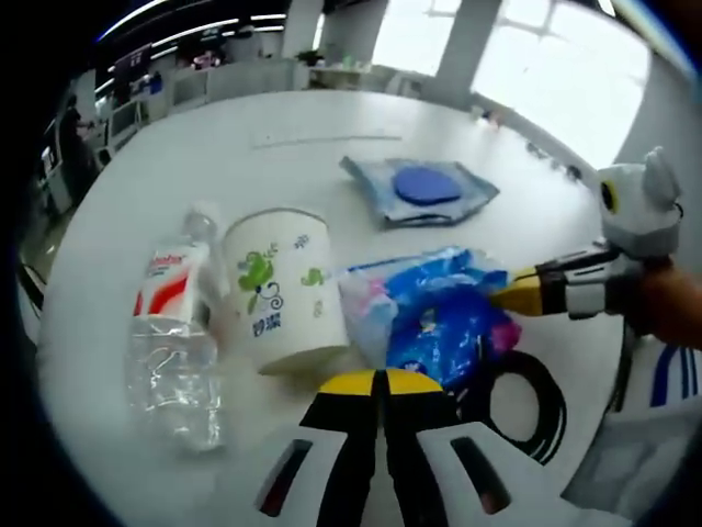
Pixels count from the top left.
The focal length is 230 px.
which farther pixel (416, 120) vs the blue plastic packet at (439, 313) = pixel (416, 120)
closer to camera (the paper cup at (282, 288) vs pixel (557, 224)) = paper cup at (282, 288)
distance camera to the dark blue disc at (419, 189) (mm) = 271
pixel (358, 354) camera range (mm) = 148
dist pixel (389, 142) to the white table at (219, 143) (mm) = 321
